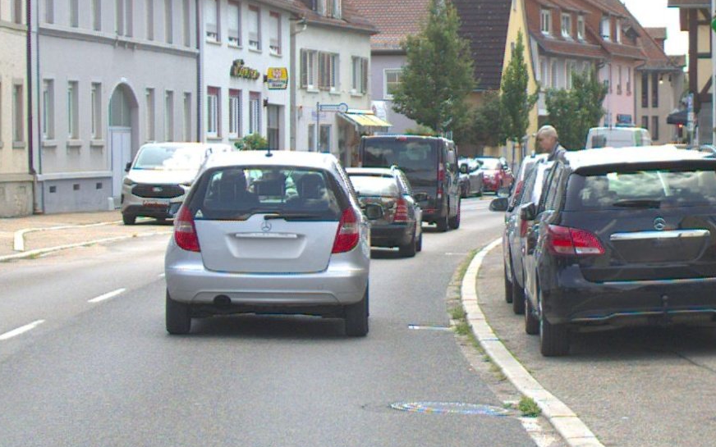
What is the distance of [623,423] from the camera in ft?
52.9

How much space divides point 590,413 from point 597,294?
405 cm

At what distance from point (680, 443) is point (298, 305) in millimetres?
8430

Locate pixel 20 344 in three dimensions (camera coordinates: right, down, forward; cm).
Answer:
(-270, 96, 2247)

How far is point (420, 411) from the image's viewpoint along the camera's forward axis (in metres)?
16.9

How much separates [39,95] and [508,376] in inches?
1925

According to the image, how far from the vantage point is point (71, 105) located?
235 feet

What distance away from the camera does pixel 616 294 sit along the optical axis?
20582 millimetres

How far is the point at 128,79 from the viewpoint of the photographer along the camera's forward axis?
76.5 m

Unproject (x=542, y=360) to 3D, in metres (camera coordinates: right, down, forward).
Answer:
(1.38, 1.02, 21.06)

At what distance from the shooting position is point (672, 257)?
20.5 m

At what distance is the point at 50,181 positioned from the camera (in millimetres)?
68280

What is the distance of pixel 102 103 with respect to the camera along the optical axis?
7401cm

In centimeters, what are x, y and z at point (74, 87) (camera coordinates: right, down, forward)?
(-721, -345, 7150)

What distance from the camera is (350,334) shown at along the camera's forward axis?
80.2ft

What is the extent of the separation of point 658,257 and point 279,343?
3.96 meters

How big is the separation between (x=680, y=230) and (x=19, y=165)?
4593 centimetres
